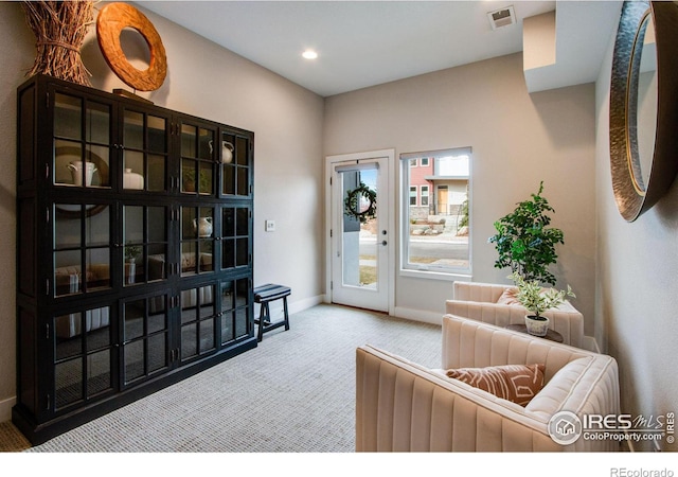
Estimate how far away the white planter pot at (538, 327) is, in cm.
199.5
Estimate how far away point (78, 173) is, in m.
2.117
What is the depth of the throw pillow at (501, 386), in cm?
126.9
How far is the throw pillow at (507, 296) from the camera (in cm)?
268.8
